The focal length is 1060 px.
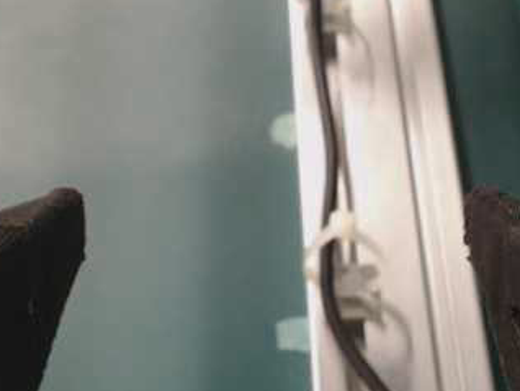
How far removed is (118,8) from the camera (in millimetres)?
478

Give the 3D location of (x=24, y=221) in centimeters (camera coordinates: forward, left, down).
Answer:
(13.3, 2.9, 0.3)

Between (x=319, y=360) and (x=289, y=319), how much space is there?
39mm

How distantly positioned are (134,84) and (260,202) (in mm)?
81

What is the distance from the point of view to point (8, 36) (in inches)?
18.56

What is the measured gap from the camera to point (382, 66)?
1.392 feet

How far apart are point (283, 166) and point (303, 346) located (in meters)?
0.079

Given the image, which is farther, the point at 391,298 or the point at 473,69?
the point at 473,69

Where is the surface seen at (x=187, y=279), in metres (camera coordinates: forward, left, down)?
(0.403, 0.027, 0.031)

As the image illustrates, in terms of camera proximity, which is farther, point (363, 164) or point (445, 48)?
point (445, 48)

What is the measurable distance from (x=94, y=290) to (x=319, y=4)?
0.464 ft

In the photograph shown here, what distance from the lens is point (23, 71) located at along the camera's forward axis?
1.511 feet

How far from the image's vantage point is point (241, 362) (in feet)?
1.257

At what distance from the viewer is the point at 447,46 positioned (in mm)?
455

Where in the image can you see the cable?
(332, 150)

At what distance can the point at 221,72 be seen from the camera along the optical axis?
1.494ft

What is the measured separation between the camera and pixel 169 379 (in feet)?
1.251

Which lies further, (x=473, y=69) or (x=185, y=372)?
(x=473, y=69)
